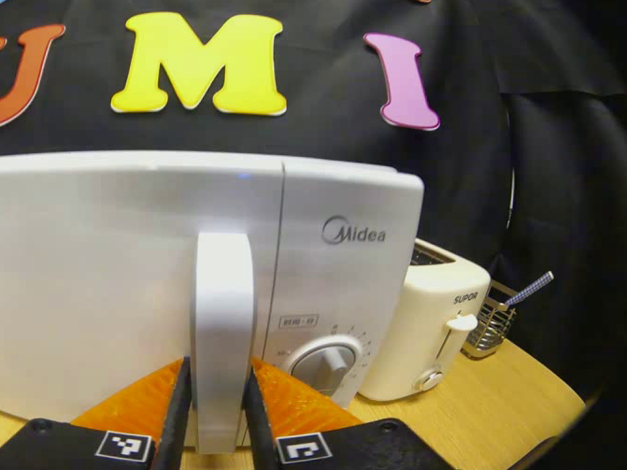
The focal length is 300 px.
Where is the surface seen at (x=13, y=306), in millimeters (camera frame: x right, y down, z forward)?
(-137, 42, 83)

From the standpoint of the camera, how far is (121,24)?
1.312ft

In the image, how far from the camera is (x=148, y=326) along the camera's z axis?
10.9cm

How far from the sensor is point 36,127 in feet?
1.228

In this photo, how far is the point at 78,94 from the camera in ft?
1.324

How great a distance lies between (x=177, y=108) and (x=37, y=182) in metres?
0.533

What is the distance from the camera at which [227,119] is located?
55.4cm

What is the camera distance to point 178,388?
92mm

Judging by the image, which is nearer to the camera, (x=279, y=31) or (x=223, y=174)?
(x=223, y=174)

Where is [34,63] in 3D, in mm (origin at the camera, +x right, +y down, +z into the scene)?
(-562, -449, 323)

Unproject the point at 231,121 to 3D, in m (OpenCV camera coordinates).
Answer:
(-0.157, -0.268, 0.558)

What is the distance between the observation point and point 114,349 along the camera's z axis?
0.352 ft

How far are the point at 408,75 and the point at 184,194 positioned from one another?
0.808m

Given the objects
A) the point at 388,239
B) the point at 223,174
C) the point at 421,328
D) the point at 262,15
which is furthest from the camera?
the point at 262,15

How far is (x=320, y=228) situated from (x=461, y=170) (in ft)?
2.744

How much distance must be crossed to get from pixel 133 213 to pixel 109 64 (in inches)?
24.22

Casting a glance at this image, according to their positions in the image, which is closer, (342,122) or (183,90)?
(183,90)

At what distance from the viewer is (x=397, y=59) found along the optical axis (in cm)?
65.6

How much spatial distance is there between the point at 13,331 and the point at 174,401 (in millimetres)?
102

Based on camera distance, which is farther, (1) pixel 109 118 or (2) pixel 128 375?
(1) pixel 109 118

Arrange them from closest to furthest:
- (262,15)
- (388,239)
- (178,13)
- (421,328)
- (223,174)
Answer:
(223,174) → (388,239) → (421,328) → (178,13) → (262,15)

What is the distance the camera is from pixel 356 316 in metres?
0.151

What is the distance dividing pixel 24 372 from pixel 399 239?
22.6 centimetres
